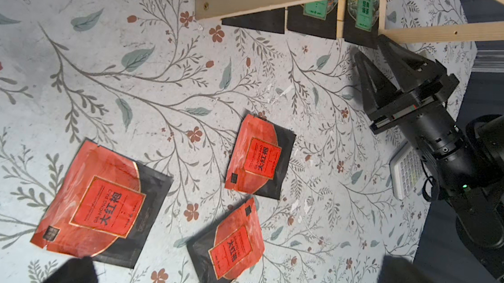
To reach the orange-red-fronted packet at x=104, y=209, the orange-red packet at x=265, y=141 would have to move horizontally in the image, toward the left.
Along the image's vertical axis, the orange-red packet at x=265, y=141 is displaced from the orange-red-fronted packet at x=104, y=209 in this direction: up.
